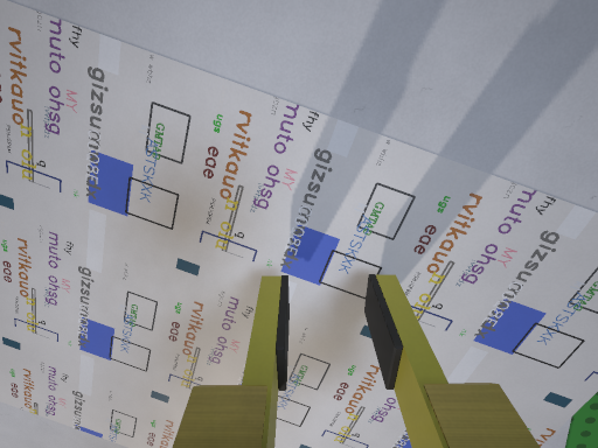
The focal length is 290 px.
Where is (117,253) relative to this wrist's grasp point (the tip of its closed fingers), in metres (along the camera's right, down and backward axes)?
(-0.089, -0.013, -0.016)

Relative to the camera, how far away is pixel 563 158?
0.298ft

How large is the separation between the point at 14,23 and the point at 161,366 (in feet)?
0.490

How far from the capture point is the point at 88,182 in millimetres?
114

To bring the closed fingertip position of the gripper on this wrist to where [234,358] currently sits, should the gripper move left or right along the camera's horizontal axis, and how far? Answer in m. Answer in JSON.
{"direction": "left", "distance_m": 0.041}

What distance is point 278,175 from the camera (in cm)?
10.4

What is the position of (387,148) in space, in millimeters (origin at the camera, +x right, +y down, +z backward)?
(29, -25, -96)

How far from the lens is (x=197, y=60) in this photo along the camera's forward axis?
9.4cm

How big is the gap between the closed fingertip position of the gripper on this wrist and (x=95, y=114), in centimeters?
10.7

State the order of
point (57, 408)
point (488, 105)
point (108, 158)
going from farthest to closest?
point (57, 408)
point (108, 158)
point (488, 105)

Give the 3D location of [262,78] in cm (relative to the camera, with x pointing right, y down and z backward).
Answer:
(-1.2, -4.7, -9.4)

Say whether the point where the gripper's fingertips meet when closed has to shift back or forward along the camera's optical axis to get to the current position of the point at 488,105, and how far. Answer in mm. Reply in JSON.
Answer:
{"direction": "back", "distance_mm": 20}

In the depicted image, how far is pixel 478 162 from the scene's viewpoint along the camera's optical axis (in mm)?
94

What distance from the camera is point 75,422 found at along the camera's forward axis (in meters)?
0.169

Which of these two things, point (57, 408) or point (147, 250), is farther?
point (57, 408)

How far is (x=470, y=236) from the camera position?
10.3cm

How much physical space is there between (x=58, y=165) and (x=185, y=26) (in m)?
0.074

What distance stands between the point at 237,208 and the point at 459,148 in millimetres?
80

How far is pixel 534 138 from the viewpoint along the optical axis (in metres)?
0.090

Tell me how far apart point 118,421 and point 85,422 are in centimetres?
2.2

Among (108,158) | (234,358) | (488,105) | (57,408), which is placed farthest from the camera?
(57,408)

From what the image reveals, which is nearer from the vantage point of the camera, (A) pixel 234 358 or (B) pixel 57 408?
(A) pixel 234 358

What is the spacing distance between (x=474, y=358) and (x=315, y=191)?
0.318ft

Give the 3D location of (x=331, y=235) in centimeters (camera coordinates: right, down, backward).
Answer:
(1.2, 0.4, -10.9)

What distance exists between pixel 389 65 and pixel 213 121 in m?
0.060

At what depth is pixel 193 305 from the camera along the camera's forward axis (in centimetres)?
12.8

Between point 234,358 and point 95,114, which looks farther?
point 234,358
